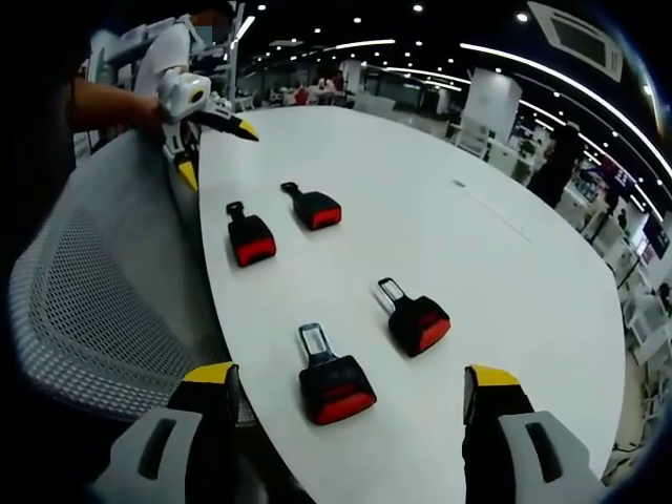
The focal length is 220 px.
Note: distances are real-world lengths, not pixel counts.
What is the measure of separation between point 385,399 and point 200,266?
274mm

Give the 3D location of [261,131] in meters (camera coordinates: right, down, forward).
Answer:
(-0.319, -0.506, 0.739)

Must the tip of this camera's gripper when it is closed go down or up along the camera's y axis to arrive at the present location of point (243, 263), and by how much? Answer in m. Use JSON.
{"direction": "up", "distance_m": 0.057}

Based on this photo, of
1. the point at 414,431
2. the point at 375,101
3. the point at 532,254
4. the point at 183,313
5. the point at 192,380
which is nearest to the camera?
the point at 192,380

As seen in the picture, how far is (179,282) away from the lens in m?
0.21

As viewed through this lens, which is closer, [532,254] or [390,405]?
[390,405]

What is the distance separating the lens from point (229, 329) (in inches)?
7.62

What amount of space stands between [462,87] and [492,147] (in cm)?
317.2

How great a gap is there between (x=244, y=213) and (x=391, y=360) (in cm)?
29.8

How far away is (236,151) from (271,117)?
676mm

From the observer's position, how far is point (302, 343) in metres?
0.20

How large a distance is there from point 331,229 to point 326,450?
27.5 cm

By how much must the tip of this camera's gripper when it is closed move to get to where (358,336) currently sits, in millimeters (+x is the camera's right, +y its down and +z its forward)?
(12, 14, 83)

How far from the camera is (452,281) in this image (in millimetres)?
274

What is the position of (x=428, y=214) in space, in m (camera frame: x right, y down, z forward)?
(0.161, -0.083, 0.389)

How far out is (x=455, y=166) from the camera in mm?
672

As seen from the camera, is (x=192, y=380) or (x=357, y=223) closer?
(x=192, y=380)

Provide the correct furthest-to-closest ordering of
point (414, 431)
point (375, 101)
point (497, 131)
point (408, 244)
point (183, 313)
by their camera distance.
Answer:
point (497, 131) → point (375, 101) → point (408, 244) → point (183, 313) → point (414, 431)

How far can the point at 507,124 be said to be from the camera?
10.312 ft

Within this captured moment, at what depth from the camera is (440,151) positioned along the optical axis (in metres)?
0.79

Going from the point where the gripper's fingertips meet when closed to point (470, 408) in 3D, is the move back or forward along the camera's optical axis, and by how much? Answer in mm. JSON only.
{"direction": "back", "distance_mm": 53}

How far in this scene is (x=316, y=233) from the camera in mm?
311

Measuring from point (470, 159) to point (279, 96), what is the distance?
5381mm

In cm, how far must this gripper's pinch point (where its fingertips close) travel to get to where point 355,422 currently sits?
7.8

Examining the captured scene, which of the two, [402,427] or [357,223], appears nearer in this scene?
[402,427]

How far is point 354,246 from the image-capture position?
0.30 metres

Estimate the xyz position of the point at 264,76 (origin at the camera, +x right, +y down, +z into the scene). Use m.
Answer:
(-1.895, -4.429, 3.770)
